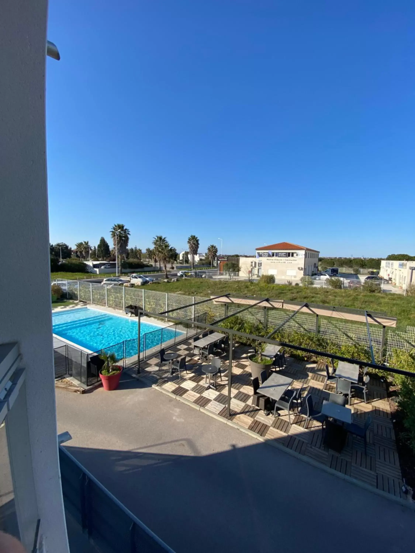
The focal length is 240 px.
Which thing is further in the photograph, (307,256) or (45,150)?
(307,256)

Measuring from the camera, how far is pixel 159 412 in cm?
608

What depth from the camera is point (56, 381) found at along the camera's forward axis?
782cm

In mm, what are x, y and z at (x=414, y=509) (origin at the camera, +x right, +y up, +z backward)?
(3376, -3801, -3930)

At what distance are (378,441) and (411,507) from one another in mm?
1460

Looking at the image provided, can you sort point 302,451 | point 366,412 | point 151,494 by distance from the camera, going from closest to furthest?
point 151,494
point 302,451
point 366,412

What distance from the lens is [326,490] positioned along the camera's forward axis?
4211 mm

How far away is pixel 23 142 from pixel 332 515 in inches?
237

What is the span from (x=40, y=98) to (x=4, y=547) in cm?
222

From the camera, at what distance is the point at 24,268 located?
60.9 inches

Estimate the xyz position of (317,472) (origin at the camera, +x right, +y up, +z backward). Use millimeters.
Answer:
(2096, -3731, -4570)

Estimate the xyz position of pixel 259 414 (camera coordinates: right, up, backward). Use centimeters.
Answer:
(133, -351, -613)

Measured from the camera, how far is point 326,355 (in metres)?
4.41

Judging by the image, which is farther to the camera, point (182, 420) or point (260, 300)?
point (260, 300)

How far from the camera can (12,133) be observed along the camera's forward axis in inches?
56.0

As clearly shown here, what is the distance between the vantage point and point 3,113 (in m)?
1.37

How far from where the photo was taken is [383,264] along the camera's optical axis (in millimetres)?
50656

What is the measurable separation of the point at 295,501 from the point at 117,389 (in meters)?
5.15

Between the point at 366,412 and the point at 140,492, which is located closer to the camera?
the point at 140,492

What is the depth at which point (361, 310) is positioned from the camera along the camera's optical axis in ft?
29.9

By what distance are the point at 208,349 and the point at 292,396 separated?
3491 millimetres

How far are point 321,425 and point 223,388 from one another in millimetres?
2714

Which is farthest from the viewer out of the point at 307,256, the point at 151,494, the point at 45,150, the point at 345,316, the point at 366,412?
the point at 307,256
